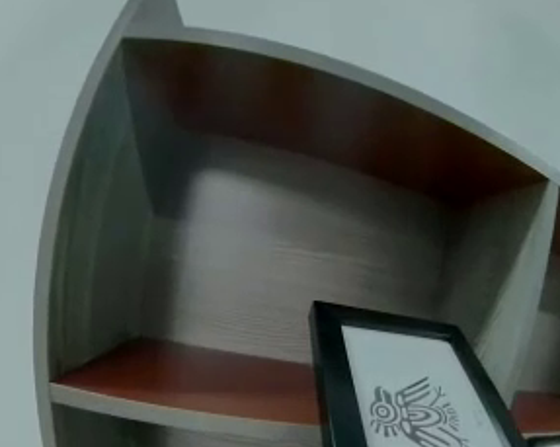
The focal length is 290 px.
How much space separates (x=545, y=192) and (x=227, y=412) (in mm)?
268

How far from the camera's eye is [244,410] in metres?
0.153

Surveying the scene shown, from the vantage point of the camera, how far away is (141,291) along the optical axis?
0.270 meters

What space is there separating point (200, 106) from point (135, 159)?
64 millimetres

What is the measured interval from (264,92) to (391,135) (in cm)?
9.4

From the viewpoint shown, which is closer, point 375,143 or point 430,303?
point 375,143

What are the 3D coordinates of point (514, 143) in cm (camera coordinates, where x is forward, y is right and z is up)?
(17.5, 15.6, 7.0)

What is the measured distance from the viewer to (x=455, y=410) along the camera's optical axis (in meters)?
0.096

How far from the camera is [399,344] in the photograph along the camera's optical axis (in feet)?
0.414

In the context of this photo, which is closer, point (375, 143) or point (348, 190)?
point (375, 143)

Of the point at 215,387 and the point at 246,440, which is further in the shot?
the point at 246,440

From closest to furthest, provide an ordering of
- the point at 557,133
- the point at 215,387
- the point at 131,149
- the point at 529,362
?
the point at 215,387 → the point at 131,149 → the point at 529,362 → the point at 557,133

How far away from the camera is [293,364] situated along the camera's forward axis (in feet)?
0.853

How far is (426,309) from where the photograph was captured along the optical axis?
0.279 metres

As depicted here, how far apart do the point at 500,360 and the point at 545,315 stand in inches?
8.79

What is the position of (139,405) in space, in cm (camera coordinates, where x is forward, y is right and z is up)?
(14.5, -8.5, -9.3)

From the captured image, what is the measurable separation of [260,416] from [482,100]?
0.422m

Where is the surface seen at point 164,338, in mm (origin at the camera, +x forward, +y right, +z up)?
(268, -113, -101)

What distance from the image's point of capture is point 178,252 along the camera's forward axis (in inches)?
11.07

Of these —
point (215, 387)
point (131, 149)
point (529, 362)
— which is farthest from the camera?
point (529, 362)

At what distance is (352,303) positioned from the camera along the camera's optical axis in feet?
0.910

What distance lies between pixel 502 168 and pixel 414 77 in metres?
0.186

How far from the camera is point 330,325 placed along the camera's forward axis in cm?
13.4
